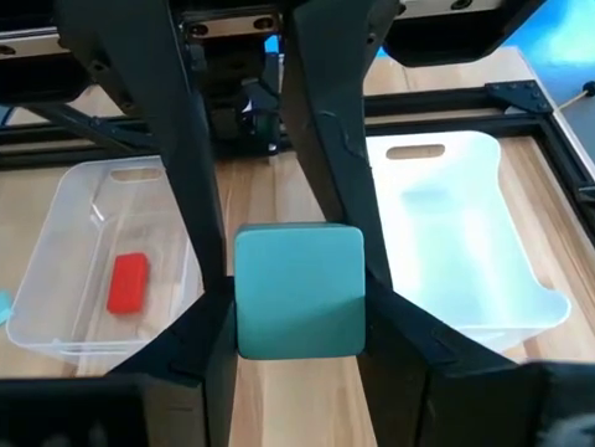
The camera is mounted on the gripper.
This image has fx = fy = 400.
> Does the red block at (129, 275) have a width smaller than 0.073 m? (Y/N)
Y
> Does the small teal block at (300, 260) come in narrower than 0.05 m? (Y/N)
Y
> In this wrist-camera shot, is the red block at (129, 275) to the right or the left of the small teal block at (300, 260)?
left
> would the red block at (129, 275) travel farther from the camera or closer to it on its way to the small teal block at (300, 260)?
closer
